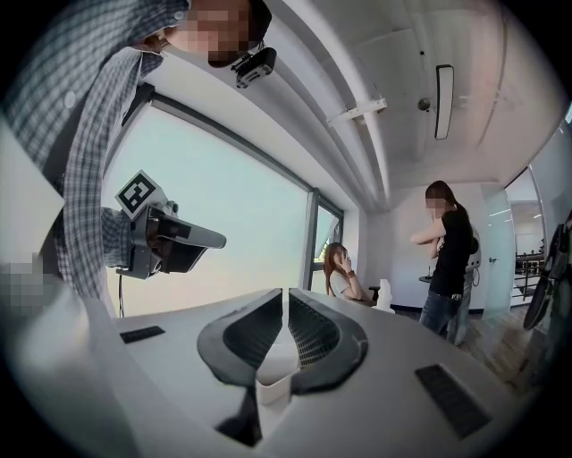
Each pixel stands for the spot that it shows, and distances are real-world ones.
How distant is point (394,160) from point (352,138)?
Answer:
272.3cm
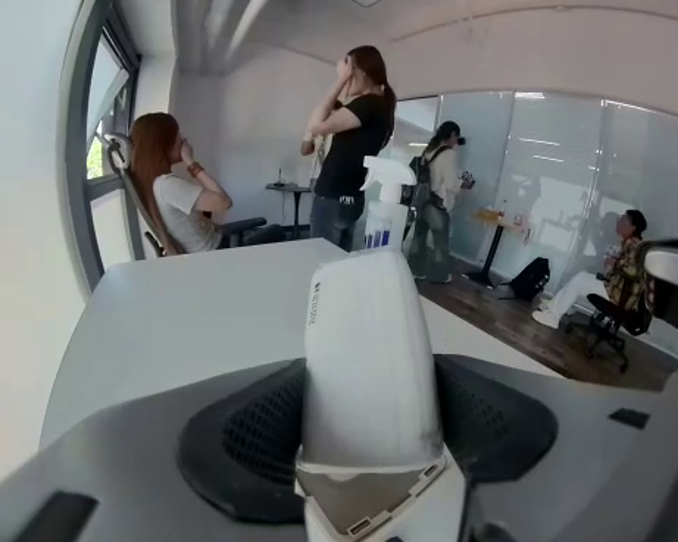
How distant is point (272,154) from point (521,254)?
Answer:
341.8cm
